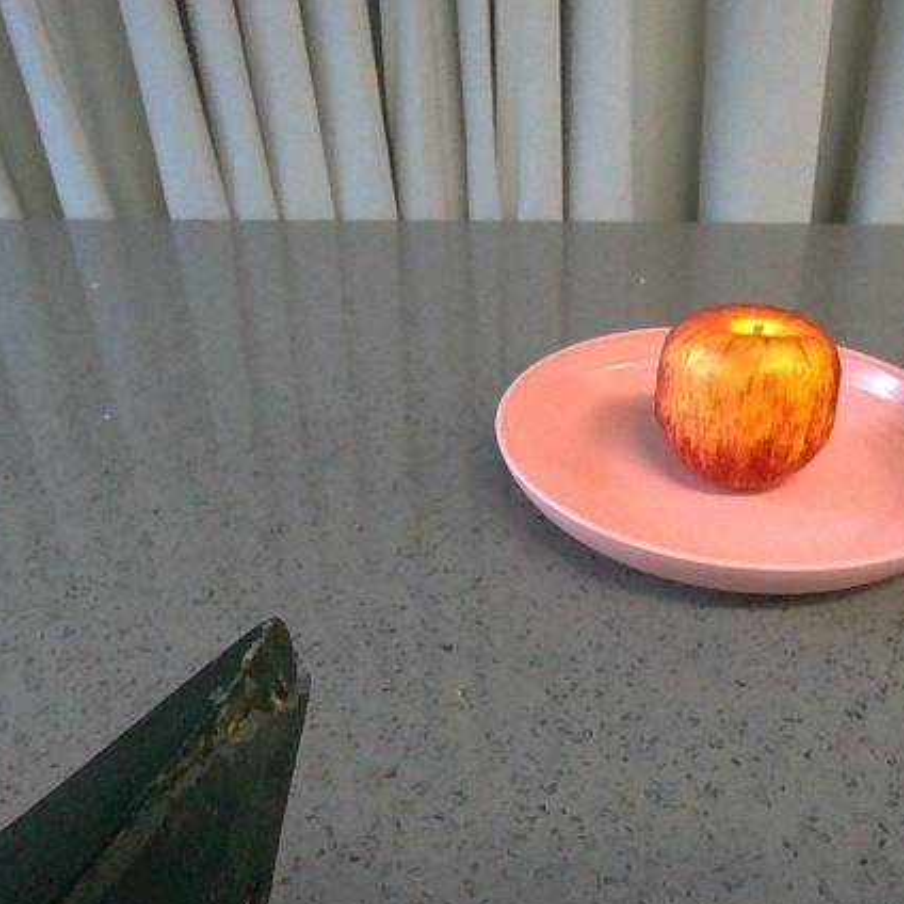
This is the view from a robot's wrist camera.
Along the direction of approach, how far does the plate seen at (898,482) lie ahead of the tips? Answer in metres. The plate seen at (898,482) is 0.203 metres ahead.
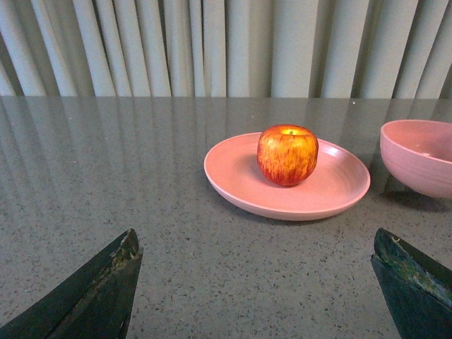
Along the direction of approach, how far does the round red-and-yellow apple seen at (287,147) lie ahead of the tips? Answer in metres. The round red-and-yellow apple seen at (287,147) is 0.188 metres ahead.
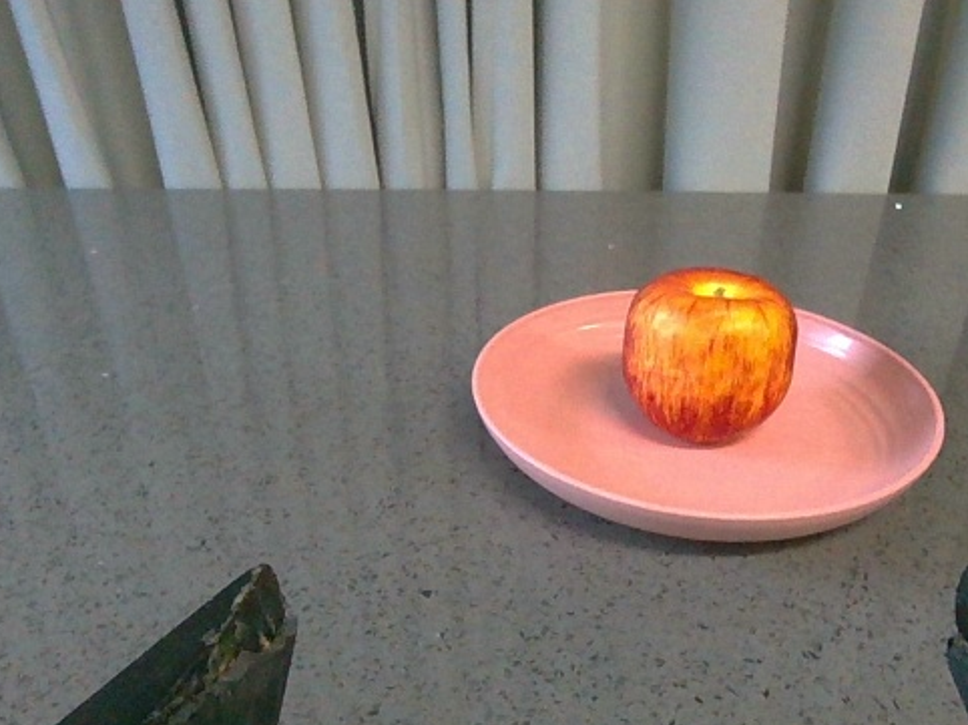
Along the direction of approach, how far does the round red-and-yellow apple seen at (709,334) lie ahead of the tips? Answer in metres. The round red-and-yellow apple seen at (709,334) is 0.189 metres ahead.
